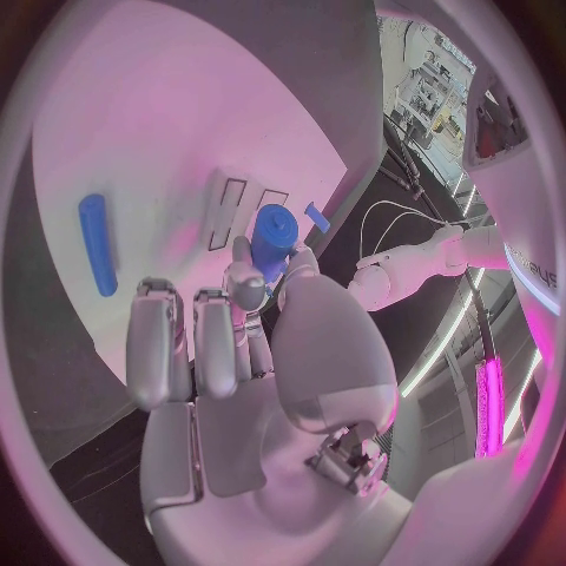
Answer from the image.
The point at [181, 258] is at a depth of 4.8 in.
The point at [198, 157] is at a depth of 3.2 in.
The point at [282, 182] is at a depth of 6.3 in.
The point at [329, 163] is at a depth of 8.3 in.
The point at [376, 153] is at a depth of 14.7 in.
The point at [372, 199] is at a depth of 23.7 in.
